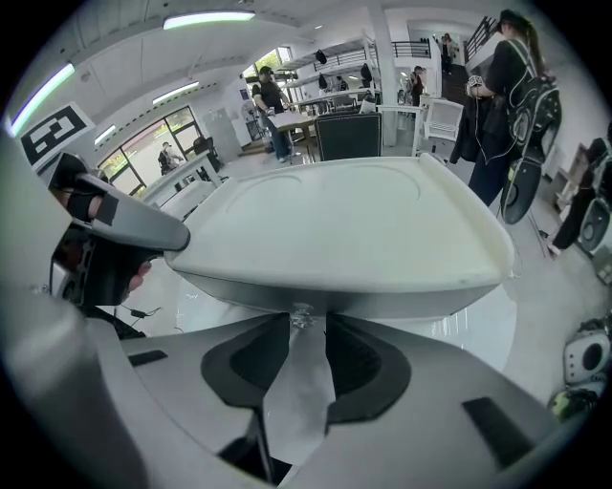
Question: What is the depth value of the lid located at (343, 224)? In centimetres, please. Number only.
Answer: 8.2

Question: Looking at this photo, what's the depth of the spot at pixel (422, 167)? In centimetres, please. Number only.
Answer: 10.6

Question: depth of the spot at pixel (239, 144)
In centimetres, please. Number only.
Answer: 417.5

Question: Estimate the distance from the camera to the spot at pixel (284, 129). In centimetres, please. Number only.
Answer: 180.0

